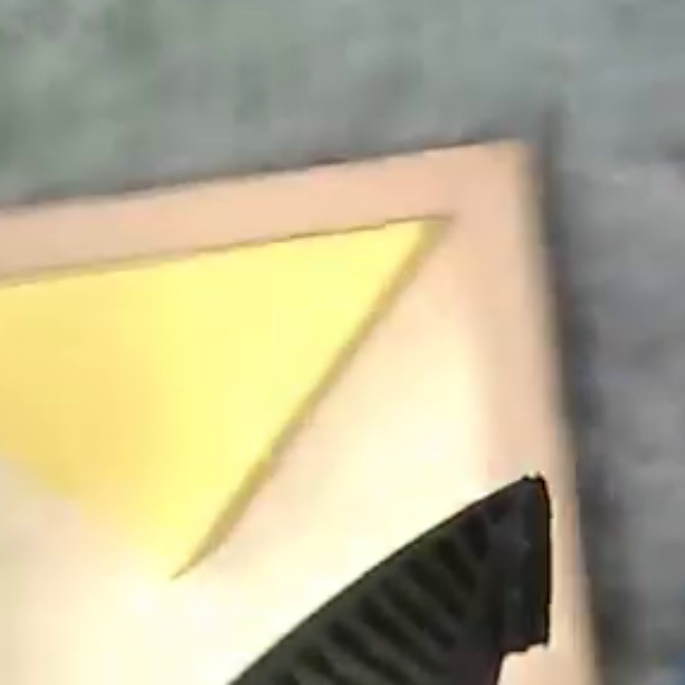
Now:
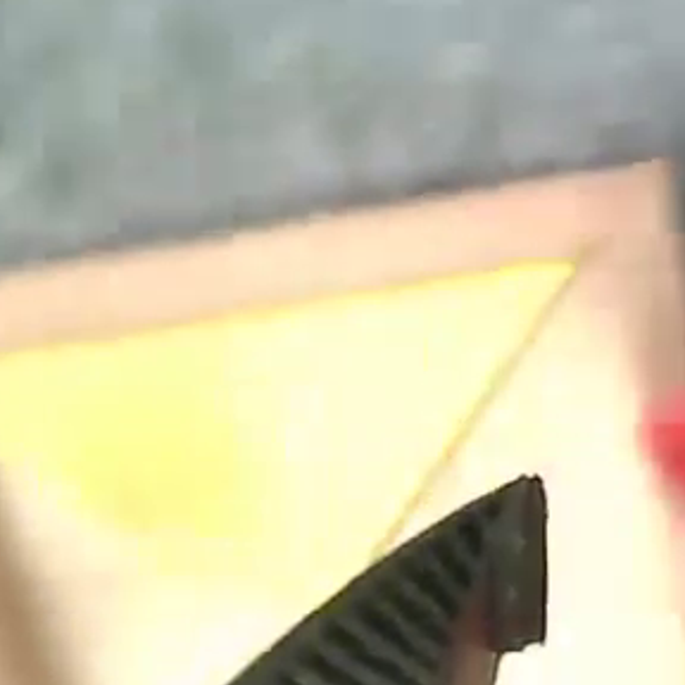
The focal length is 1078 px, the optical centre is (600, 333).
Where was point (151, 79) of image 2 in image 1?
[89, 55]
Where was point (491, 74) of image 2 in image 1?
[381, 64]
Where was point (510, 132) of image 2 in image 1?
[394, 114]
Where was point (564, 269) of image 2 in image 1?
[424, 235]
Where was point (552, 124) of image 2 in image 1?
[431, 110]
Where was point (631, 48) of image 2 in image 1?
[501, 48]
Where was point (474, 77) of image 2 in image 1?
[366, 66]
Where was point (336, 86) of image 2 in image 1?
[248, 68]
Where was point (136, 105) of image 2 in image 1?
[74, 77]
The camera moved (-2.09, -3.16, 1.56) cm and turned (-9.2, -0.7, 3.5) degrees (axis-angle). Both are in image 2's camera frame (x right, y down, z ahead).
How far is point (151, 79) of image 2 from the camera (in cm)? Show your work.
Match in image 1: (89, 55)
Lens distortion: small
With the camera's turn undone = (89, 55) rotated by (9.2, 0.7, -3.5) degrees = (56, -103)
Parallax in y = -103 - 79 = -182 px
Pixels from centre = -103 - 333 = -436 px
Depth = (focal length * move down - pixels from centre * move ahead) / parallax = (1078 * (-3.16) - (-436) * 1.56) / (-182) = (-3406.48 - (-680.16)) / (-182) = -2726.32 / (-182) = 15.0 cm
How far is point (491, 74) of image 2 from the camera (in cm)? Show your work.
Match in image 1: (381, 64)
Lens distortion: small
With the camera's turn undone = (381, 64) rotated by (9.2, 0.7, -3.5) degrees = (361, -114)
Parallax in y = -114 - 74 = -188 px
Pixels from centre = -114 - 333 = -447 px
Depth = (focal length * move down - pixels from centre * move ahead) / parallax = (1078 * (-3.16) - (-447) * 1.56) / (-188) = (-3406.48 - (-697.32)) / (-188) = -2709.16 / (-188) = 14.4 cm
